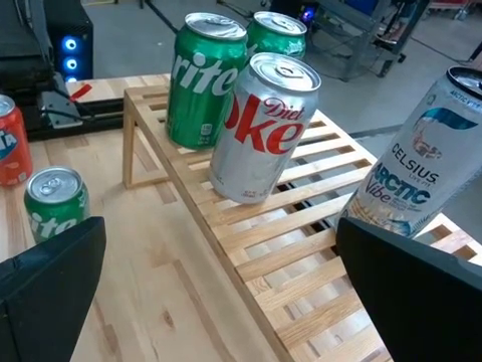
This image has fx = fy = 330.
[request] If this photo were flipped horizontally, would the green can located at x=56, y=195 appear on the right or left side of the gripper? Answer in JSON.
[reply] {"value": "right"}
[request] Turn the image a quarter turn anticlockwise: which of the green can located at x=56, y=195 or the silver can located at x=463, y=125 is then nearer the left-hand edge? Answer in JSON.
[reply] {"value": "the silver can"}
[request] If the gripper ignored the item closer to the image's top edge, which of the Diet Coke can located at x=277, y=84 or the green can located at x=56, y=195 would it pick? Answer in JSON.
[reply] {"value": "the green can"}
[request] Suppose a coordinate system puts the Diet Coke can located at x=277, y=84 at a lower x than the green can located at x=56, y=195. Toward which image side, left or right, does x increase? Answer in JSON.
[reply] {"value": "left"}
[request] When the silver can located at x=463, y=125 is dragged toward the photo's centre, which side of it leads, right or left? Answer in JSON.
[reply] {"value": "left"}
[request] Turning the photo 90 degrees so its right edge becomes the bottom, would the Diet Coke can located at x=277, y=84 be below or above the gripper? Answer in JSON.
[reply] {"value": "below"}
